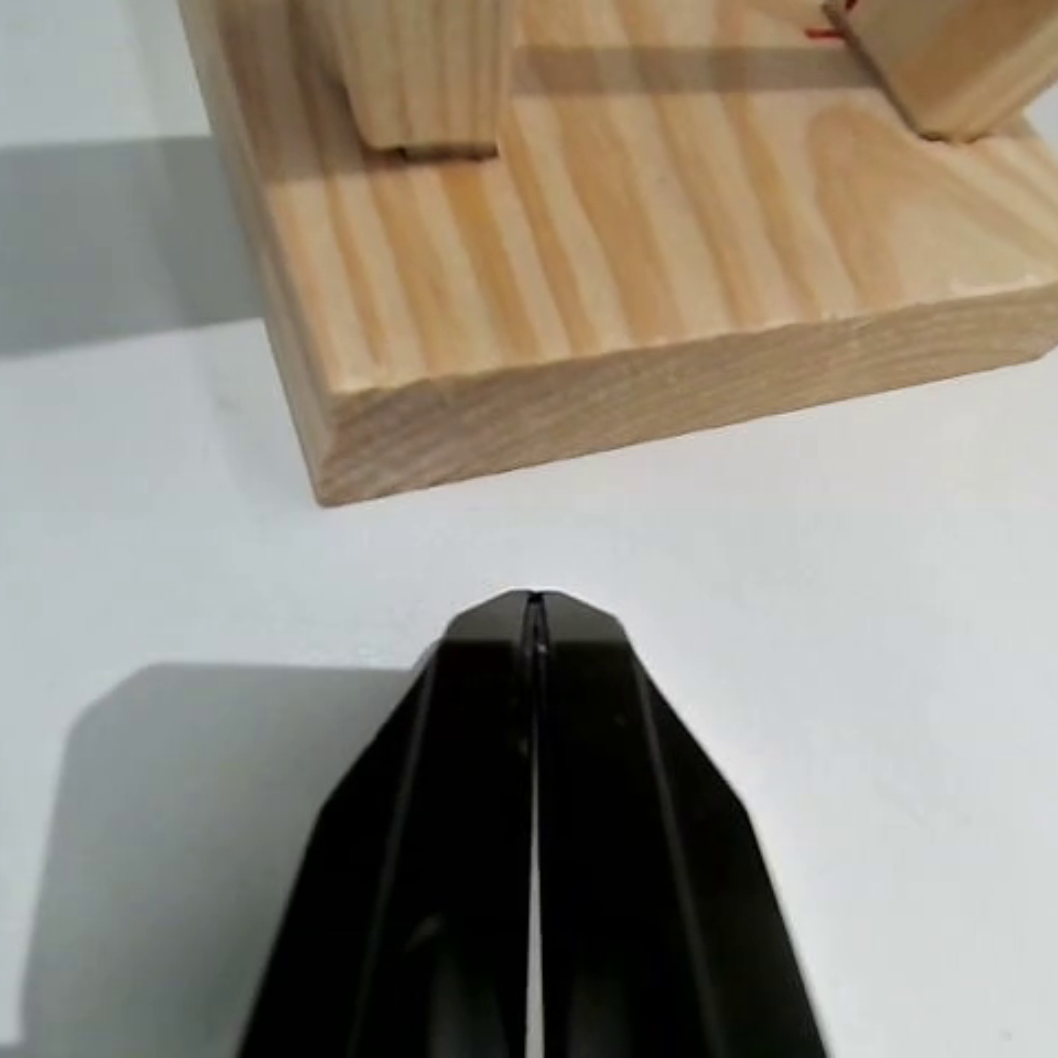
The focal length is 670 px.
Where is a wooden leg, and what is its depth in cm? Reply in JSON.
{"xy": [419, 65], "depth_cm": 8.8}
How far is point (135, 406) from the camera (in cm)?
10.7
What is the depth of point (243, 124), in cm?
9.9
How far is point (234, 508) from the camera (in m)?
0.106
